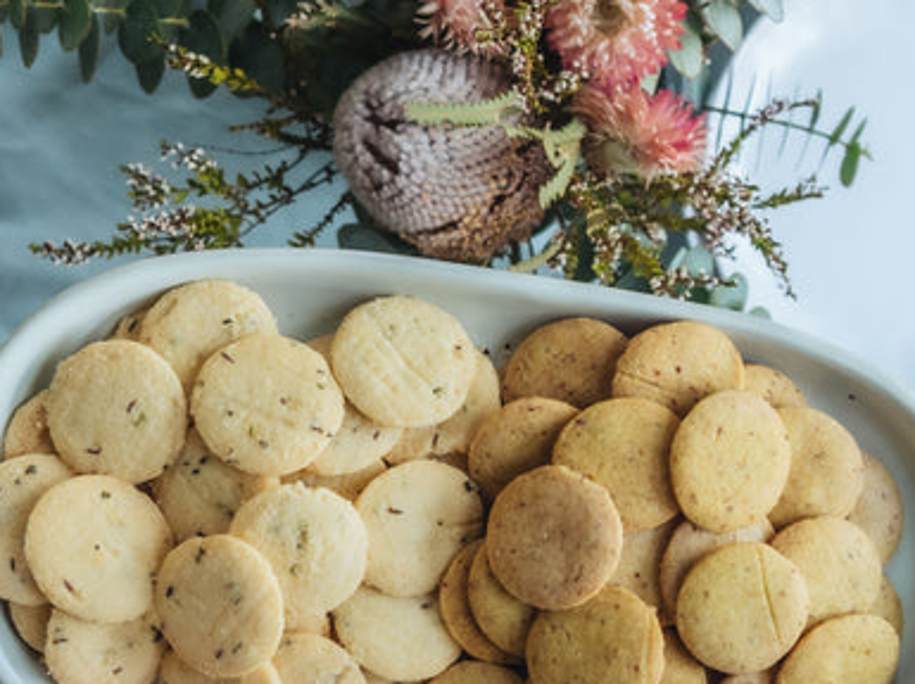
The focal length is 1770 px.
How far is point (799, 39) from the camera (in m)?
0.709
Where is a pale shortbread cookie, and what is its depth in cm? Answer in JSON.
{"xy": [8, 523], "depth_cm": 60.1}
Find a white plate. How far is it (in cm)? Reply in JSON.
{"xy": [502, 321], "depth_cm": 62.6}
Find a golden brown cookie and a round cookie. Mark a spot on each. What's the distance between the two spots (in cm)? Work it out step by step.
Golden brown cookie: at (552, 537), depth ≈ 58.5 cm
Round cookie: at (96, 547), depth ≈ 59.5 cm
Offset across the image ≈ 15.3 cm
Depth offset = 59.5 − 58.5 = 1.0 cm
Distance = √(offset across the image² + depth offset²) = √(15.3² + 1.0²) = 15.3 cm
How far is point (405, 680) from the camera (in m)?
0.623
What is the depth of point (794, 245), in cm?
72.5
